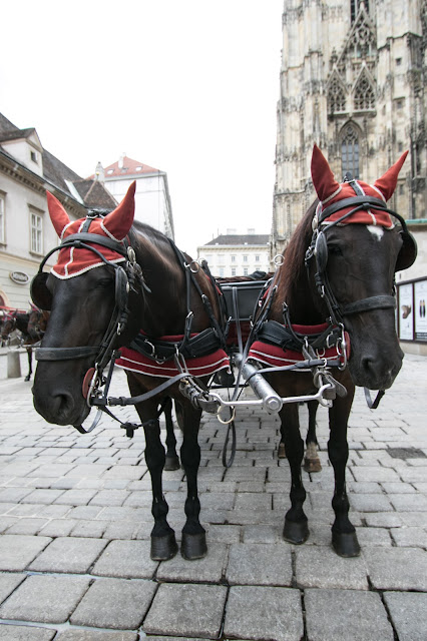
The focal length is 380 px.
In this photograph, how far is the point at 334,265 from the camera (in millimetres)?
1829

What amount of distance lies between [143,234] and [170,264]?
0.24 metres

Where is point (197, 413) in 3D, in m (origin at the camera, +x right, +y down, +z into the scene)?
(-0.10, 0.59, 2.41)

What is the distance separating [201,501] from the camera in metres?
3.03

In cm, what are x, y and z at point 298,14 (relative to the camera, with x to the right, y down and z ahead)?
(750, -2711, 3372)

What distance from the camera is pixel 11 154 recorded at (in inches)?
775

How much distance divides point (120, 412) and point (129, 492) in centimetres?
297

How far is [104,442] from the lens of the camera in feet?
15.4

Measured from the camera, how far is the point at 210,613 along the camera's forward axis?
1822 millimetres

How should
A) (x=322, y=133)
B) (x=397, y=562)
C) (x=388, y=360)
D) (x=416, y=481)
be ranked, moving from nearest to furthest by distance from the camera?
(x=388, y=360)
(x=397, y=562)
(x=416, y=481)
(x=322, y=133)

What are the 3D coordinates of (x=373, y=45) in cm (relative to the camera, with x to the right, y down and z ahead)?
(1369, -2357, 3262)

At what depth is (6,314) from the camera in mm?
12609

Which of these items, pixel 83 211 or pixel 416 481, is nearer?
pixel 416 481

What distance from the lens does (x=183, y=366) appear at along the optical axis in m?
2.31

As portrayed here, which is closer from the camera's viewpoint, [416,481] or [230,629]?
[230,629]

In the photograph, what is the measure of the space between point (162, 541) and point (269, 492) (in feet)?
3.67

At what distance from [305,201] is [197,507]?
32776 millimetres

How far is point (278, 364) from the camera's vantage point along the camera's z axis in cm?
240

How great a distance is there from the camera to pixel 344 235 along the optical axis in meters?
1.79

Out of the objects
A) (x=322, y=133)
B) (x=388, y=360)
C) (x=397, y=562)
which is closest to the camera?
(x=388, y=360)

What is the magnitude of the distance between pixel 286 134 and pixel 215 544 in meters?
38.2

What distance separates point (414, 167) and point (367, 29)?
13.9 metres

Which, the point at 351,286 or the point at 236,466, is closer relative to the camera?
the point at 351,286
